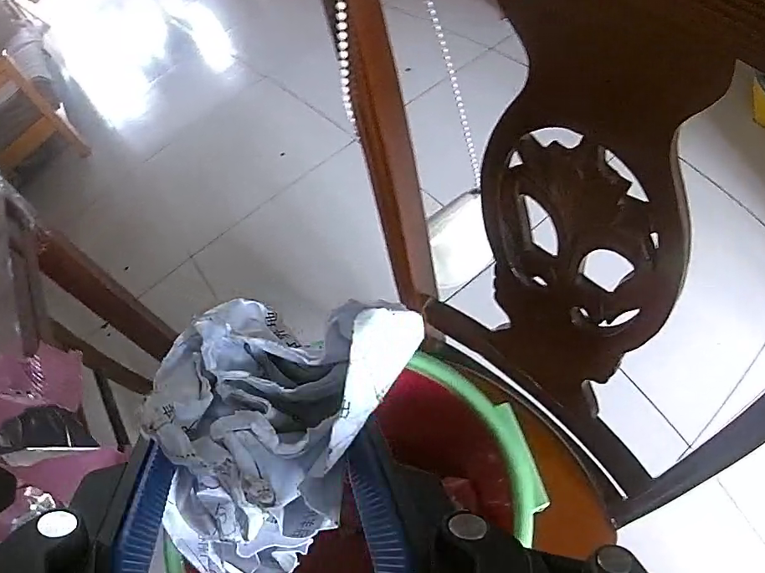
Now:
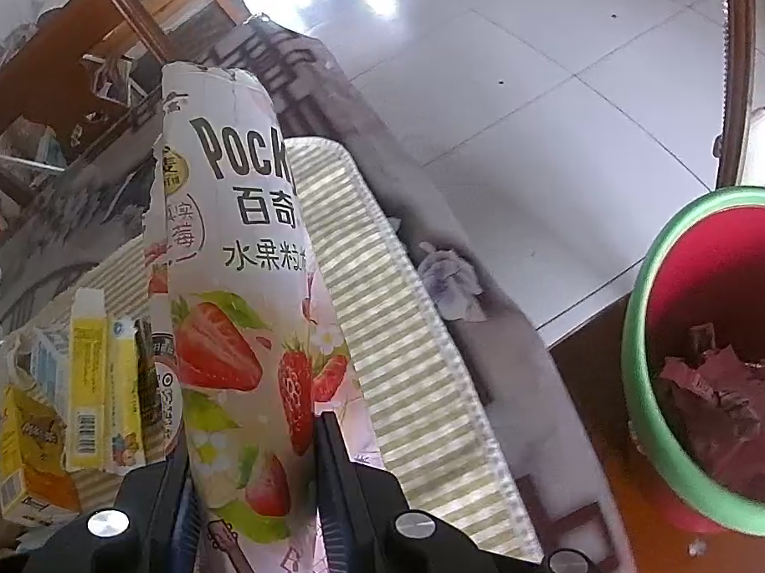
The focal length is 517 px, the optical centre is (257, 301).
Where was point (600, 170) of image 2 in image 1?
[373, 237]
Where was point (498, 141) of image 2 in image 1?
[274, 217]
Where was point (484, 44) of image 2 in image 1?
[273, 113]
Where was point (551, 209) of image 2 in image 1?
[320, 284]
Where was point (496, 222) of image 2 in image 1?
[266, 302]
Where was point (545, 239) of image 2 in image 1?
[312, 316]
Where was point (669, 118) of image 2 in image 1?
[453, 172]
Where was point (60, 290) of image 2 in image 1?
out of view
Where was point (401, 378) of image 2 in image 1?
out of view
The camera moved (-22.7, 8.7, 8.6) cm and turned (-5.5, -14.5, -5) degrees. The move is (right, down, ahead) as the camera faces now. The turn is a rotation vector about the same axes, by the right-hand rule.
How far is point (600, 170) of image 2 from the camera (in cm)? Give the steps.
In image 1: (373, 237)
Lens distortion: too large to triangulate
Depth by eye ≈ 100.5 cm
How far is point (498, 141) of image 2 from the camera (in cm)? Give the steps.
In image 1: (274, 217)
Lens distortion: too large to triangulate
Depth by eye ≈ 122.3 cm
